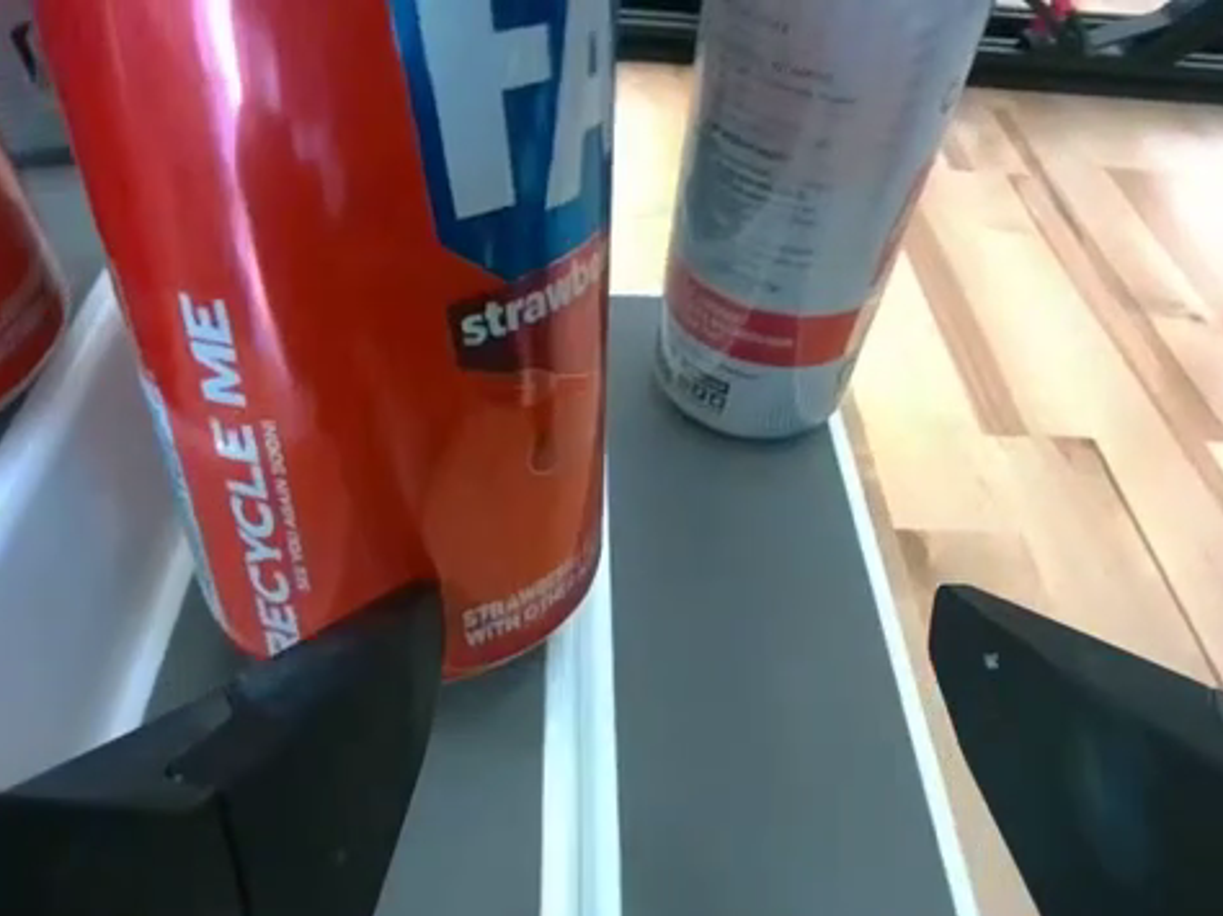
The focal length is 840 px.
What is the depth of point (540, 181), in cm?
8.4
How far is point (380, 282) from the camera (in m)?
0.082
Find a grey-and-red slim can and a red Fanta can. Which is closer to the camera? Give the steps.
Grey-and-red slim can: at (801, 207), depth ~ 17.3 cm
Red Fanta can: at (336, 308), depth ~ 8.3 cm
Compare the depths: 8.3 < 17.3
Answer: red Fanta can
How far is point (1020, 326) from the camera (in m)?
0.344
